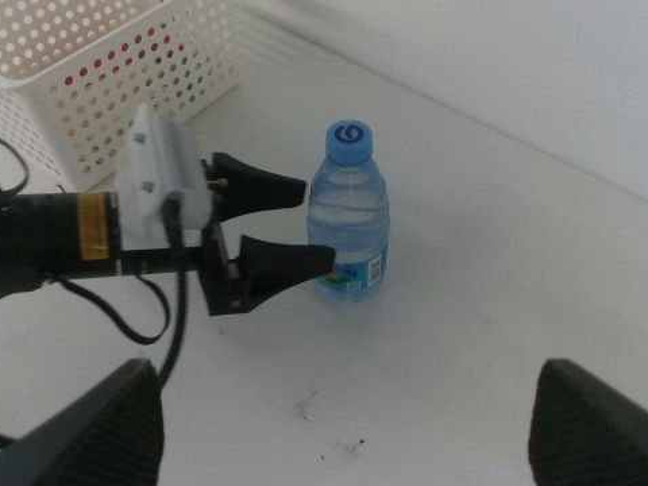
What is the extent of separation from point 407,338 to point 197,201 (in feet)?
0.791

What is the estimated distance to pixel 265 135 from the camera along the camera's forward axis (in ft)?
2.174

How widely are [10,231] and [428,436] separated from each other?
0.313 metres

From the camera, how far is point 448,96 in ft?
2.279

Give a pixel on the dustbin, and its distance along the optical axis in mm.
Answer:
(85,68), 522 mm

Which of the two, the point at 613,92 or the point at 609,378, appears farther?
the point at 613,92

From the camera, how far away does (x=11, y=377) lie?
485 millimetres

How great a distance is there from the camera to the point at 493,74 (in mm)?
635

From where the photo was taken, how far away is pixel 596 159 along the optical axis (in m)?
0.615

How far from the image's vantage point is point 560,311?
520mm

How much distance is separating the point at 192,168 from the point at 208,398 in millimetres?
207

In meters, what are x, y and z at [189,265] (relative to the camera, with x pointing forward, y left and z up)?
(0.394, 0.087, -0.014)

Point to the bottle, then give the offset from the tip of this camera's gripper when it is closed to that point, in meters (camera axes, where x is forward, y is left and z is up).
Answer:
[348, 216], offset (0.318, -0.013, 0.050)

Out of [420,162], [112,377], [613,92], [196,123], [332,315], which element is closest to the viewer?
[112,377]

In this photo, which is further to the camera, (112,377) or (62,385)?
(62,385)

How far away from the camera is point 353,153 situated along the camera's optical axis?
15.71 inches

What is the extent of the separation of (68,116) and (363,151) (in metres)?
0.290

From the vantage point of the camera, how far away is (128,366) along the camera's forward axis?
0.110m

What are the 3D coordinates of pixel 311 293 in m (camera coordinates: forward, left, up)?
(0.530, 0.011, -0.044)
